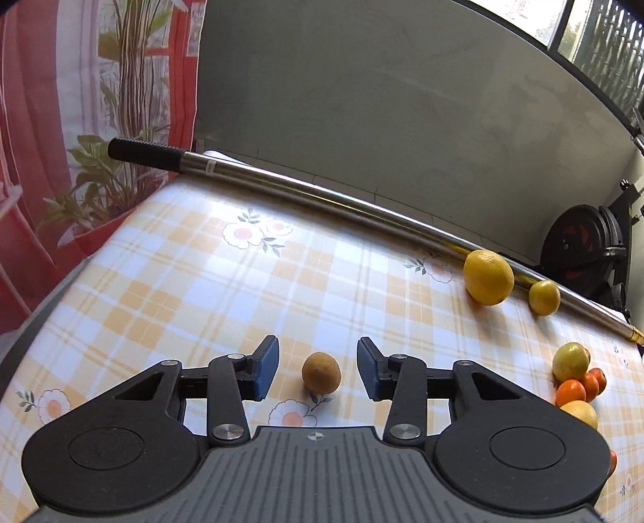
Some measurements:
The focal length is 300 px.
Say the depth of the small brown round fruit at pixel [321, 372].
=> Roughly 18.5 cm.
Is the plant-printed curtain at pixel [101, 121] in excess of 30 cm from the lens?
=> Yes.
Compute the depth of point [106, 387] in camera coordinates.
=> Roughly 15.7 cm.
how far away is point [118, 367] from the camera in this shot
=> Roughly 16.9 cm.
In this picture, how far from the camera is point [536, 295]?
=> Roughly 30.8 cm.
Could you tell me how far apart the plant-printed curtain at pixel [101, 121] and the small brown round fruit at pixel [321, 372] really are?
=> Roughly 61.0 cm.
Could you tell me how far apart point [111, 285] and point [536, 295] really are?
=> Roughly 46.0 cm.
